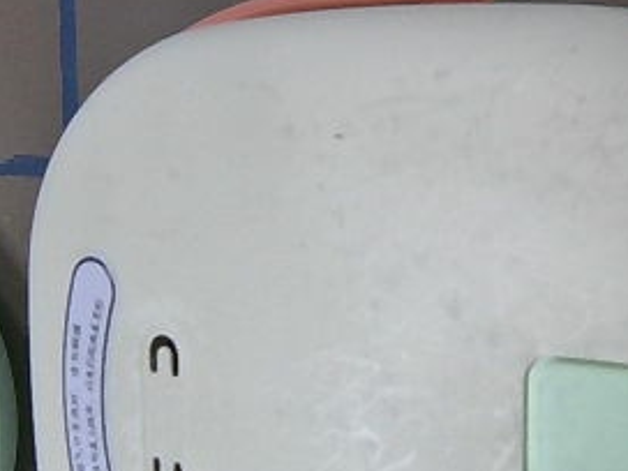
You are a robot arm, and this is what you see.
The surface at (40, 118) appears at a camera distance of 52.4 cm.
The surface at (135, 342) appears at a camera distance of 22.5 cm.
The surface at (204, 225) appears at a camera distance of 21.1 cm.
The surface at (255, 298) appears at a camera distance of 20.4 cm.
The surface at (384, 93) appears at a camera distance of 18.8 cm.
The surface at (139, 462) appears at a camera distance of 22.8 cm.
